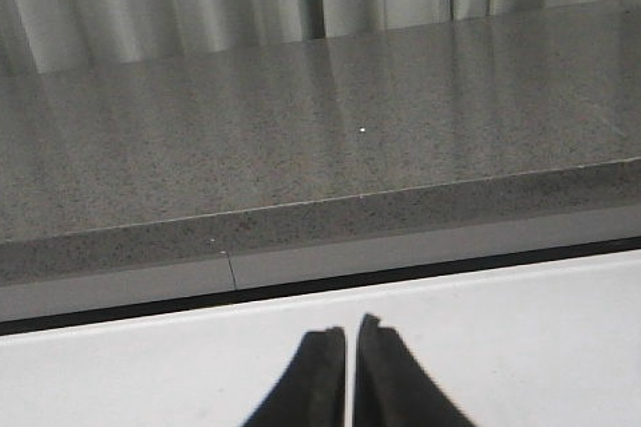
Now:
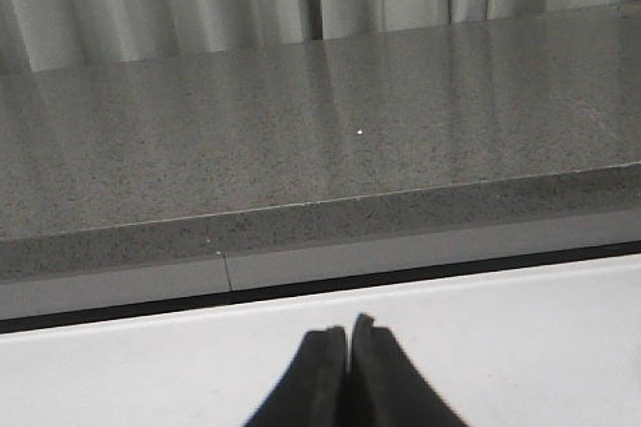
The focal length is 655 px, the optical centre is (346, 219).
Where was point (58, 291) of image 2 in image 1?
[64, 291]
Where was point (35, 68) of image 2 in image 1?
[40, 70]
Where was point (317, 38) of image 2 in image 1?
[320, 36]
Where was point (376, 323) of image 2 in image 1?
[382, 323]
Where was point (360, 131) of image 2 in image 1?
[363, 129]
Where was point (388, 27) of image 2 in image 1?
[390, 25]
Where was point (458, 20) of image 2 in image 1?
[460, 17]
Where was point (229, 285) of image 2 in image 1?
[234, 284]
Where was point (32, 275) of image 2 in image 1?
[38, 276]
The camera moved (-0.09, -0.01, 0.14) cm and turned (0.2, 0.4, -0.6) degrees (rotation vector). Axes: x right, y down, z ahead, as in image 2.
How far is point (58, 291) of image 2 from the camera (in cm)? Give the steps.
Match in image 1: (64, 291)
Lens distortion: small
Without the rotation = (64, 291) rotated by (-0.2, -0.4, 0.6) degrees = (58, 291)
Shift in x = 58 − 58 = 0 px, too small to triangulate
Estimated depth ≈ 59.1 cm
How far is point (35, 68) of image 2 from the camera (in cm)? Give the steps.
Match in image 1: (40, 70)
Lens distortion: small
Without the rotation = (40, 70) rotated by (-0.2, -0.4, 0.6) degrees = (36, 69)
Shift in x = 36 − 35 = 1 px, too small to triangulate
Estimated depth ≈ 109.9 cm
